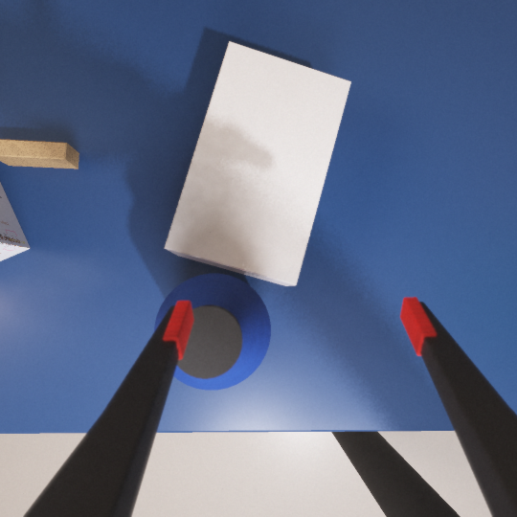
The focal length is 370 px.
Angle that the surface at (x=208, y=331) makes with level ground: 0°
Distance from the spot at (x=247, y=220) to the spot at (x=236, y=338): 10.5 cm
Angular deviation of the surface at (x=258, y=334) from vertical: 33°
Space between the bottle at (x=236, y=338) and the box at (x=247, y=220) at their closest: 0.7 cm
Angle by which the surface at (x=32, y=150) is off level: 0°
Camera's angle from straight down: 6°
